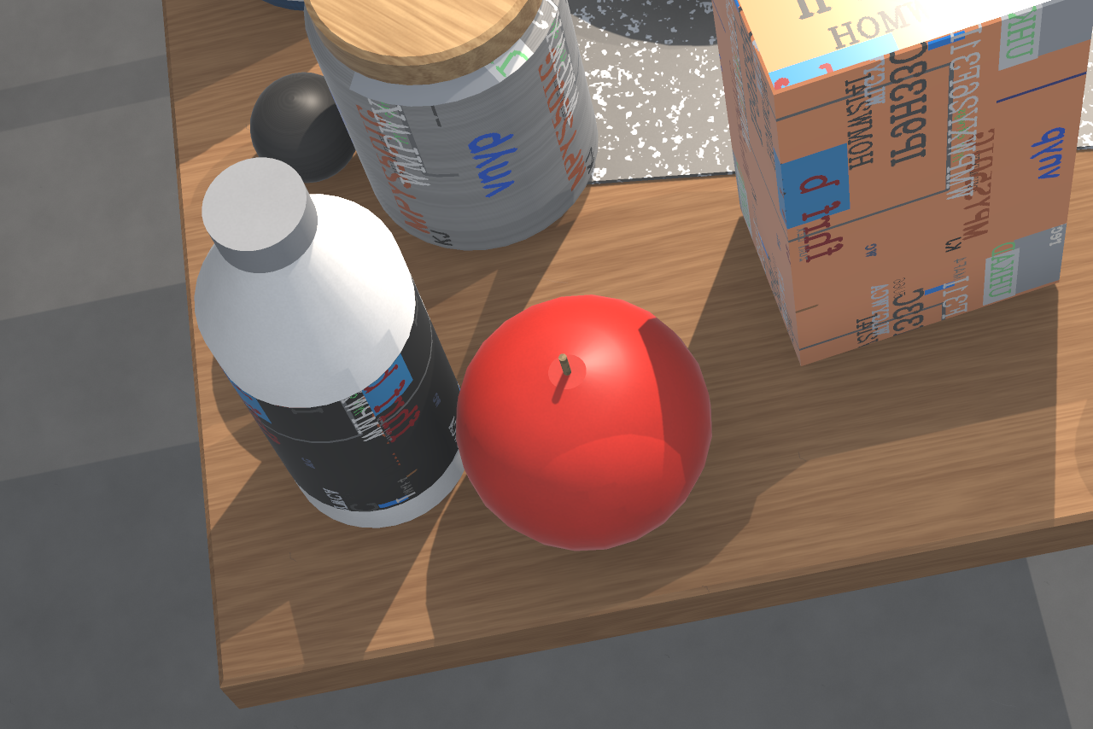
Who is nearer to the camera, the ball near <301, 127> or the bottle near <328, 345>?
the bottle

At what distance from the camera does pixel <982, 255> appear? Answer in cm.
roughly 70.8cm

Which is closer: pixel <189, 510>, pixel <736, 58>?
pixel <736, 58>

I want to know how far pixel <27, 597> is from the camera. Answer in cm.
roughly 153.6cm

